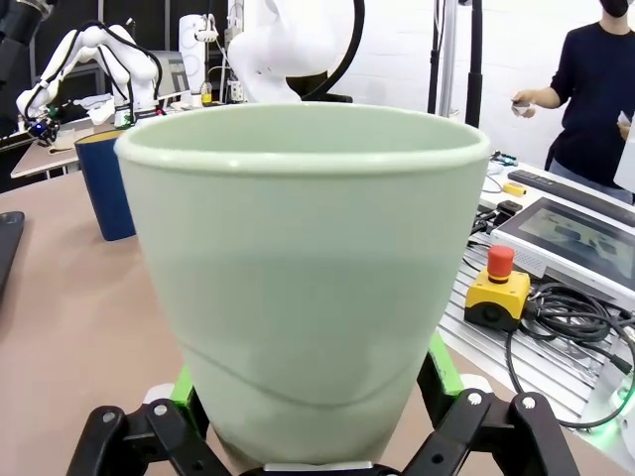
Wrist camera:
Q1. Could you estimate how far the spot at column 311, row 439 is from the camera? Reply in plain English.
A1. The picture puts the spot at column 311, row 439 at a depth of 8.7 centimeters.

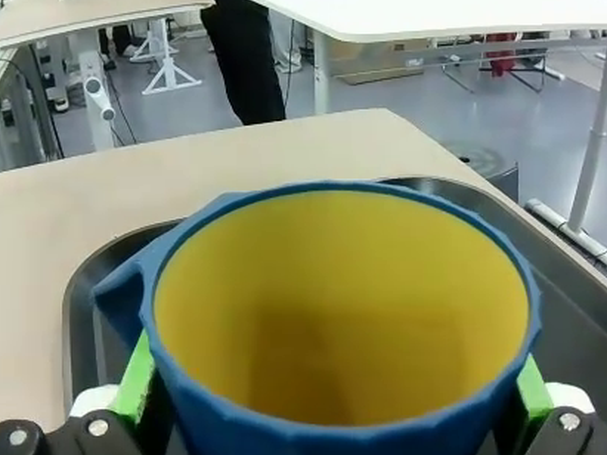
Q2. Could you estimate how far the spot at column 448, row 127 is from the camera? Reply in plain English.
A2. The picture puts the spot at column 448, row 127 at a depth of 259.8 centimeters.

